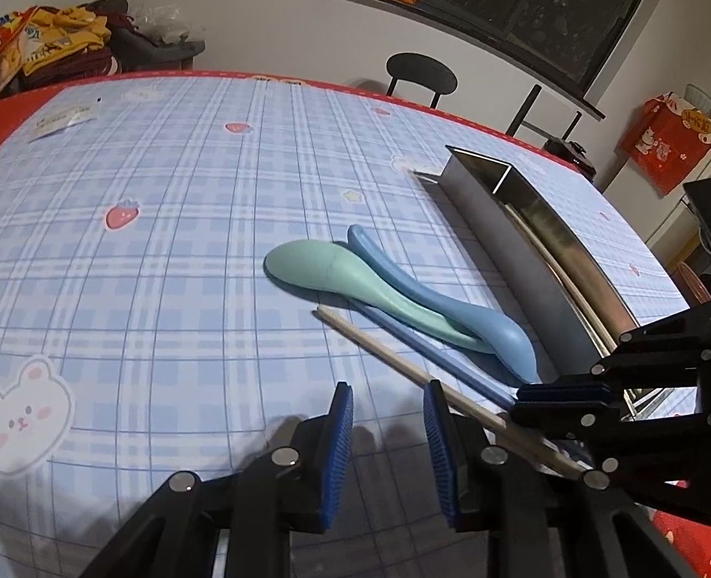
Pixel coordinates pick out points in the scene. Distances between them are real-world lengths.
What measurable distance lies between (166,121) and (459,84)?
1.28 meters

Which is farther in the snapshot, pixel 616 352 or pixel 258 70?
pixel 258 70

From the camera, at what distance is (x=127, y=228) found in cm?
17.8

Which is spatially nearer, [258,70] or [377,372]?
[377,372]

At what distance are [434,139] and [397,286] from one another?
0.31m

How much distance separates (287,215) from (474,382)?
16.0 centimetres

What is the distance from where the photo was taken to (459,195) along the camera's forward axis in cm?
29.6

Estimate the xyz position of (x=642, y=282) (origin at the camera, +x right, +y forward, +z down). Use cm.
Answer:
(42.6, 37.7, -1.8)

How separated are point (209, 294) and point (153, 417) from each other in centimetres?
7.1

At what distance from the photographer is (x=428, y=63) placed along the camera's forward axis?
927 mm

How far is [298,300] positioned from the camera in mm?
182

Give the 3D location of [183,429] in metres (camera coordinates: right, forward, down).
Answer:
(-0.073, 0.120, 0.056)

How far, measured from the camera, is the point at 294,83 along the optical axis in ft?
1.43

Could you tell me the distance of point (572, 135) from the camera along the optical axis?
56.50 inches

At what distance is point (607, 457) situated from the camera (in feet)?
0.33

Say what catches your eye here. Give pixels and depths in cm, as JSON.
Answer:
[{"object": "table", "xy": [178, 298], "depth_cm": 16.0}]

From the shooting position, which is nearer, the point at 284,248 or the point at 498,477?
the point at 498,477

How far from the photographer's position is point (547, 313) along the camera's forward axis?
0.686ft
